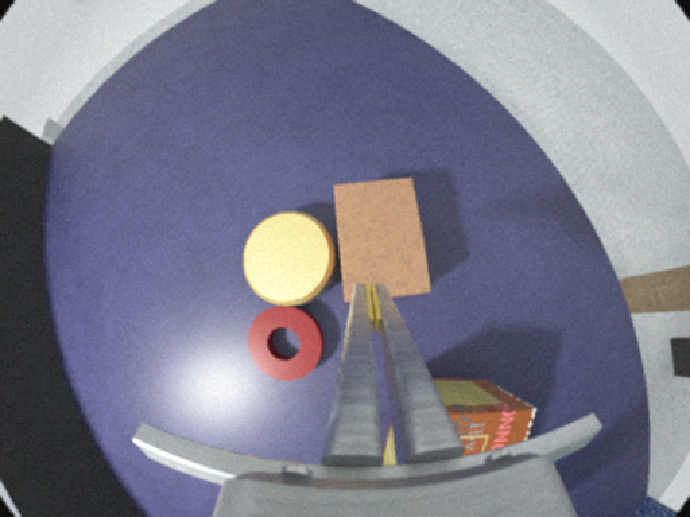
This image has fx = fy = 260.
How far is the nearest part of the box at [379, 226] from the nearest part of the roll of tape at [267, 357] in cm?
3.5
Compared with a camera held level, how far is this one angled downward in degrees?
79
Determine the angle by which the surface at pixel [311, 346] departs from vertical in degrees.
90
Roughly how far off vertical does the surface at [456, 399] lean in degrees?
0
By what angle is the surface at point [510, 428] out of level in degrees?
0
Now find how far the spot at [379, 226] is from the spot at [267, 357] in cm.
15.4
